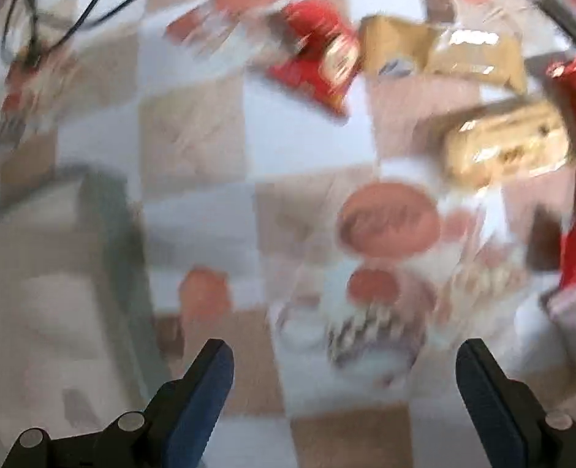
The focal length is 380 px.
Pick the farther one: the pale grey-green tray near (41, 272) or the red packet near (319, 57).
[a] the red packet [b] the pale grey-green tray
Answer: [b]
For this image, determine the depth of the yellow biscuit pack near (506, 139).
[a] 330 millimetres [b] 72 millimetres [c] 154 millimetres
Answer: [c]
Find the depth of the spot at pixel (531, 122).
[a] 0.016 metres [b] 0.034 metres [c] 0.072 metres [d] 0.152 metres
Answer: [d]
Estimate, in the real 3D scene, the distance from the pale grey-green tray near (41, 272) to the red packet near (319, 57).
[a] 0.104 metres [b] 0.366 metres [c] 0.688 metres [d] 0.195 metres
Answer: [d]
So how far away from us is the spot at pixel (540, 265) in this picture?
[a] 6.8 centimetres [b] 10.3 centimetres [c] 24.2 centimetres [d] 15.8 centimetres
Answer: [d]
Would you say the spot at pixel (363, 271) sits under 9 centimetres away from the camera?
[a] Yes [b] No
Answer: [b]
